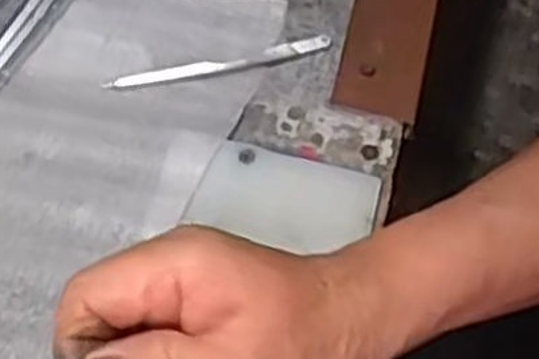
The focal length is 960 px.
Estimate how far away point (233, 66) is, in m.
0.453
